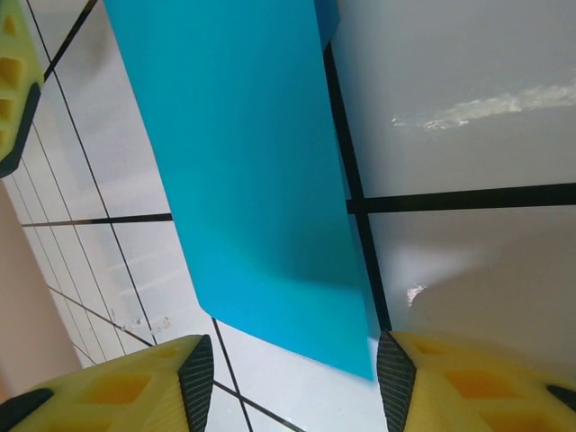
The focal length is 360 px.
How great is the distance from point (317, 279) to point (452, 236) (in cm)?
4.4

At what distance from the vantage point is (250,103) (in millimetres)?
104

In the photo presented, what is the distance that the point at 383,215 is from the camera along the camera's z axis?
0.292 feet

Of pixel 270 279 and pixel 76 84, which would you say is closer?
pixel 270 279

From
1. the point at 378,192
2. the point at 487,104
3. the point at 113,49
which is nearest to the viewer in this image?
the point at 487,104

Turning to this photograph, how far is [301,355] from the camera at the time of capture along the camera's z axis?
5.30 inches

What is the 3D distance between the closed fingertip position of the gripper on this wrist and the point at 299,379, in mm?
56

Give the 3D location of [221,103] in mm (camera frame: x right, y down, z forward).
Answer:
(-21, -37, 114)

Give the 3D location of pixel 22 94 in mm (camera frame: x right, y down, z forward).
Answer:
(-85, -41, 113)

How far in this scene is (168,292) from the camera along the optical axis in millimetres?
206

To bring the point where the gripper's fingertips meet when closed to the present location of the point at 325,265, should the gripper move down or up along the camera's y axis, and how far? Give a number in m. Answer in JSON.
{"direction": "up", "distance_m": 0.021}

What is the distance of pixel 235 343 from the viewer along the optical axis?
0.169 meters

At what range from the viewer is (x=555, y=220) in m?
0.064

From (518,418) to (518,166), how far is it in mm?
43

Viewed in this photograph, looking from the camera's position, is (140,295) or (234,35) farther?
(140,295)

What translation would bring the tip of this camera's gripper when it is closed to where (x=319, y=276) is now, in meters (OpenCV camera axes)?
(0.007, -0.017, 0.015)

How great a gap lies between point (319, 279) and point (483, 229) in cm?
5.0

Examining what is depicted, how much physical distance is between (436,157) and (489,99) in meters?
0.015

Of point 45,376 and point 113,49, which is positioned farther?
point 45,376

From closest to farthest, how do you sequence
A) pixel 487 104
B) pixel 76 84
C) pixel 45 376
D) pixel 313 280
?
1. pixel 487 104
2. pixel 313 280
3. pixel 76 84
4. pixel 45 376

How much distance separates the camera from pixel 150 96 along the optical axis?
0.464 ft

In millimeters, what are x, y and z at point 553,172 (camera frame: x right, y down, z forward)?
(47, -8, 62)

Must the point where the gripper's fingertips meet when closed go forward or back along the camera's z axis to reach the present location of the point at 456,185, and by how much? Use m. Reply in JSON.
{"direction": "back", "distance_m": 0.019}

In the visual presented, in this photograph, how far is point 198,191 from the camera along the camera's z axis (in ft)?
0.460

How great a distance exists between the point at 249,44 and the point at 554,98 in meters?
0.072

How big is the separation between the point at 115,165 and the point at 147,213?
35 mm

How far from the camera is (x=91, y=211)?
26.0 cm
